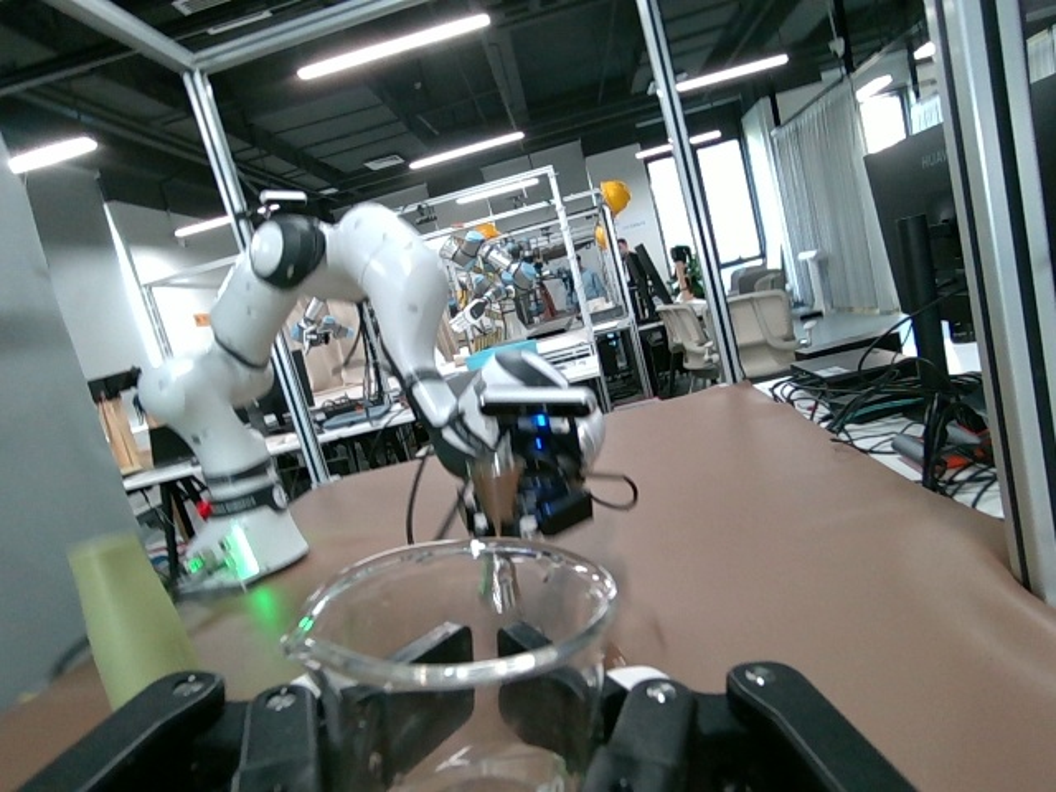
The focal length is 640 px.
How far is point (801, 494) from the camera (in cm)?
86.3
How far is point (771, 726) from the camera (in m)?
0.094
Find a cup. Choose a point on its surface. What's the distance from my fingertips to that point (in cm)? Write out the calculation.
Where the fingertips would meet: pixel (489, 631), depth ≈ 16.4 cm
Cup: pixel (419, 716), depth ≈ 10.4 cm
Ahead = object depth - fingertip depth = 10.4 - 16.4 = -6.0 cm
Right of the fingertips ≈ -0.7 cm
Down from the fingertips ≈ -0.8 cm
Distance = √(ahead² + right² + down²) = √((-6.0)² + (-0.7)² + (-0.8)²) = 6.1 cm
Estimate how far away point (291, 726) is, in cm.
10.3
